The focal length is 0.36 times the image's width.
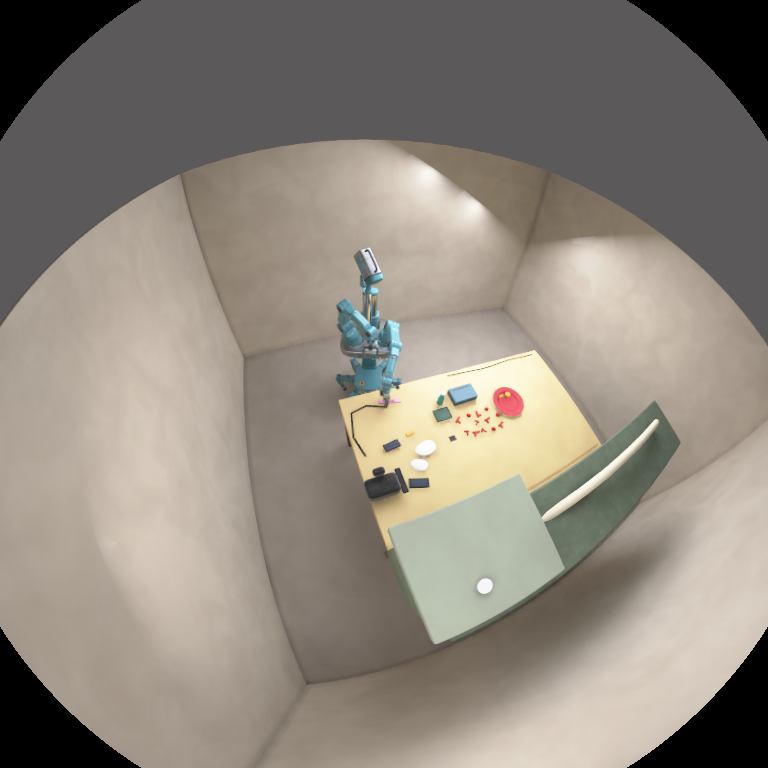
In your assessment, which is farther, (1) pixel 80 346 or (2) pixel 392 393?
(2) pixel 392 393

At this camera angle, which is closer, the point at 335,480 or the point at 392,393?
the point at 392,393

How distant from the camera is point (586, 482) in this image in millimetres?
981

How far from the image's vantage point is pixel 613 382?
2552 millimetres

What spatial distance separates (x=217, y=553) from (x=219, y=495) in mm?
463

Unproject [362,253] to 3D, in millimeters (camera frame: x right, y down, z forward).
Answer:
(-148, -900, 1739)

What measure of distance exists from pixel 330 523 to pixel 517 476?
1.838 metres

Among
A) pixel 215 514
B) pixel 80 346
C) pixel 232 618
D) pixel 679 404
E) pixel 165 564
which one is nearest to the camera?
pixel 80 346

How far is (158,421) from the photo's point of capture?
1107mm

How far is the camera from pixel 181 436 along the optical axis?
1.326 metres

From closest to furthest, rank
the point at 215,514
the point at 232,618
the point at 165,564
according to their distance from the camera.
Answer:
the point at 165,564 → the point at 232,618 → the point at 215,514

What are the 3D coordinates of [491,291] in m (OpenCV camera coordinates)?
(1.701, -1.464, 3.940)

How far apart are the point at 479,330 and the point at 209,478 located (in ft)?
12.487

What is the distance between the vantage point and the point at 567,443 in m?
1.948

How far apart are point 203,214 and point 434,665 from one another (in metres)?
4.266

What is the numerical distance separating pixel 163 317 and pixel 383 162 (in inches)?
91.56

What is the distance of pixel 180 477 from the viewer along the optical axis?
46.39 inches

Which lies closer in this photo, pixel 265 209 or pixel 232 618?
pixel 232 618

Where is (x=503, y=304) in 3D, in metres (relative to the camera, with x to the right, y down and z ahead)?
(2.057, -1.369, 4.276)

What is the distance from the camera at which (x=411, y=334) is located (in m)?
3.731

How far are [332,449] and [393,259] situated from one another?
88.34 inches

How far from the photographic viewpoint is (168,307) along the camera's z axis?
1.397 meters

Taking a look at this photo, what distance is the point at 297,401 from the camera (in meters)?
2.984
